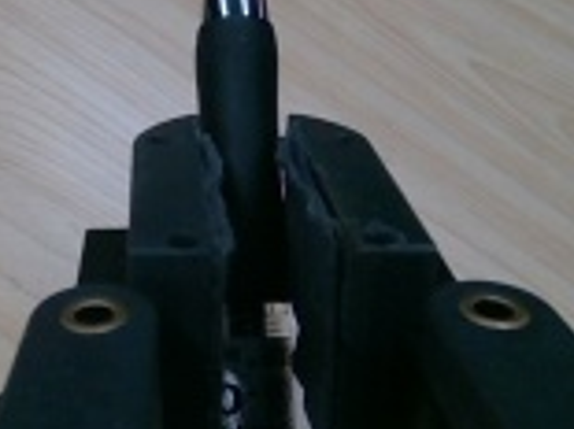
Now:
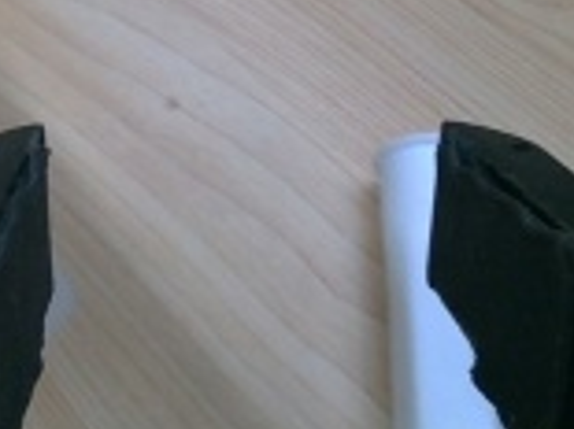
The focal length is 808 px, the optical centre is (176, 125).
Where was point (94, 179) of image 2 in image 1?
out of view
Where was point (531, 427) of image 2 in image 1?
on the gripper
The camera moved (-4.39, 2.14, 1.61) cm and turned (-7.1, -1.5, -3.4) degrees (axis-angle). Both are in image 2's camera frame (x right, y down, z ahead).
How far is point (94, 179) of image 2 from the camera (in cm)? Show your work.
In image 1: out of view, so can't triangulate
Depth by eye ≈ 22.2 cm
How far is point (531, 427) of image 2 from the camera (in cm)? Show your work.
In image 1: it moves with the camera, so can't triangulate
Depth by eye ≈ 7.8 cm
